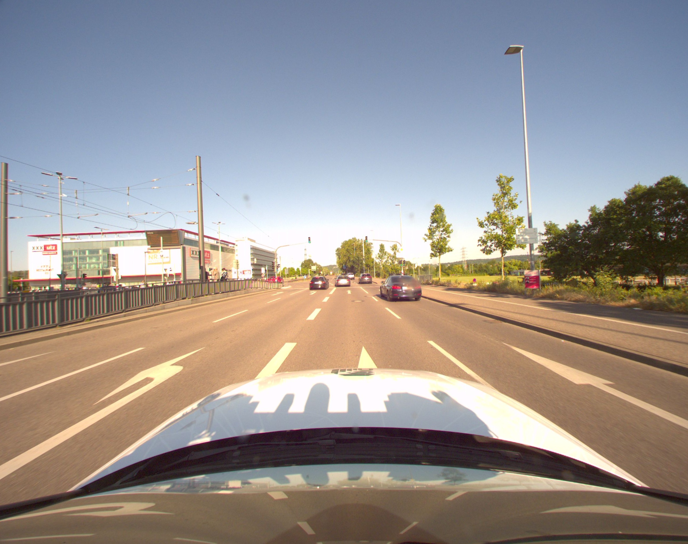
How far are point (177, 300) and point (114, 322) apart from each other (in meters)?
4.52

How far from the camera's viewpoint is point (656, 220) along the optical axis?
1162 inches

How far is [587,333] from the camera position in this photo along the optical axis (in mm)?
5555

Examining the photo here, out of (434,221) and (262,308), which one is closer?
(262,308)

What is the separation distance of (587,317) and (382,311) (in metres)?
6.22

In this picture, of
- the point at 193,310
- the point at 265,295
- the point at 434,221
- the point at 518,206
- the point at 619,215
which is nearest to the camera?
the point at 193,310

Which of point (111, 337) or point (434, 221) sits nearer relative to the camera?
point (111, 337)

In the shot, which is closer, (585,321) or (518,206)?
(585,321)

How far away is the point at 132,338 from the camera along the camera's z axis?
21.8 ft

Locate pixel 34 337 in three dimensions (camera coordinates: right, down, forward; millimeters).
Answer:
(-7686, 1620, 6302)

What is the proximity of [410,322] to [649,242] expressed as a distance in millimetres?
40434

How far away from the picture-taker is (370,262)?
7506 cm

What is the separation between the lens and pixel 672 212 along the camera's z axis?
94.4 ft

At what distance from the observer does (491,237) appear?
16.4 metres

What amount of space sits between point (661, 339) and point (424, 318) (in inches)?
198

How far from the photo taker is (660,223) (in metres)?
29.4

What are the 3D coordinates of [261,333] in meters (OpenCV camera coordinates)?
(-2.30, 1.65, 6.79)

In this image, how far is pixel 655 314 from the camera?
694 cm

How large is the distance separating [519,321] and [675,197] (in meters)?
39.9

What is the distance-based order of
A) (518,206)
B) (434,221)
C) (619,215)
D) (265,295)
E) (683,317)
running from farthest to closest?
(619,215), (434,221), (265,295), (518,206), (683,317)

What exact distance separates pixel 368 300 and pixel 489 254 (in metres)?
8.87

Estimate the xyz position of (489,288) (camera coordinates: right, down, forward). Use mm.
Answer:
(8697, 1100, 15938)

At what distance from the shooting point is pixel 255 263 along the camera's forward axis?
63.8 meters
